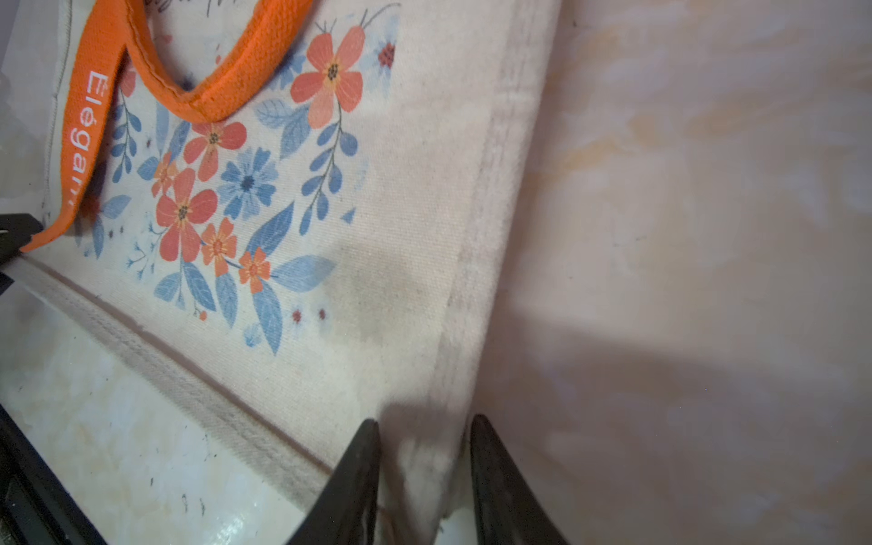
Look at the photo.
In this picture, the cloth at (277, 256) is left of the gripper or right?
Left.
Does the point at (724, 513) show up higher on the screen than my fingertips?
No.
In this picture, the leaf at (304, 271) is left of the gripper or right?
Left.
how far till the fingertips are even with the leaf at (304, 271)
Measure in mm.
44 millimeters.
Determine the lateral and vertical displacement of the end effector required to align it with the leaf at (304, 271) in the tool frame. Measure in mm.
Left 49 millimeters and up 31 millimeters.
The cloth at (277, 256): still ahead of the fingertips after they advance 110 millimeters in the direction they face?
No.
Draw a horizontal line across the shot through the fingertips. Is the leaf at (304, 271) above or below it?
Above.
